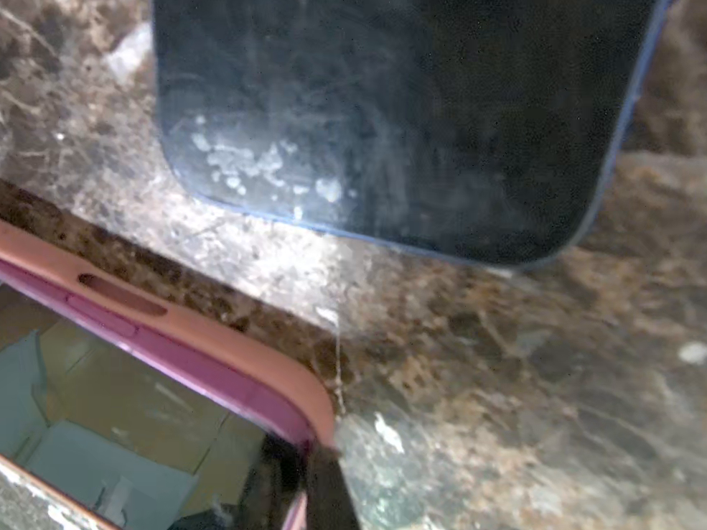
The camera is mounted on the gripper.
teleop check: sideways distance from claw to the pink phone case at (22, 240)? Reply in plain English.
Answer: For the pink phone case: 6.0 cm left.
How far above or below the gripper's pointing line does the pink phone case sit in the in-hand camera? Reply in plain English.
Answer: Jog 3.1 cm up.
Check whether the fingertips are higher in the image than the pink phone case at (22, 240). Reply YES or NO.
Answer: NO.
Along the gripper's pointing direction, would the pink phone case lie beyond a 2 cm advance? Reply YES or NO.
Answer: YES
